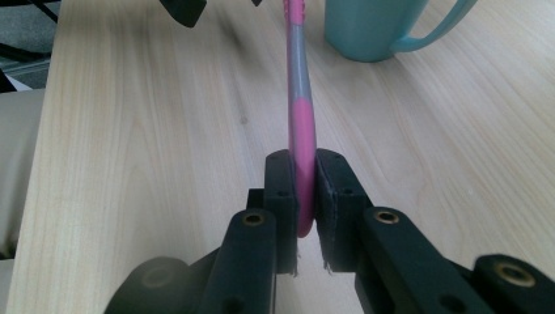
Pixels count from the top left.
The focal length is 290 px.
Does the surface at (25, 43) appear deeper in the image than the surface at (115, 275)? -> Yes
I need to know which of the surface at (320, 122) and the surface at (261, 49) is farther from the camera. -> The surface at (261, 49)
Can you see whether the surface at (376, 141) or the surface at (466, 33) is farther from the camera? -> The surface at (466, 33)
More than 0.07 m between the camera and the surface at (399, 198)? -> Yes
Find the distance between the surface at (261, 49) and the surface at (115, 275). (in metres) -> Around 0.207 m
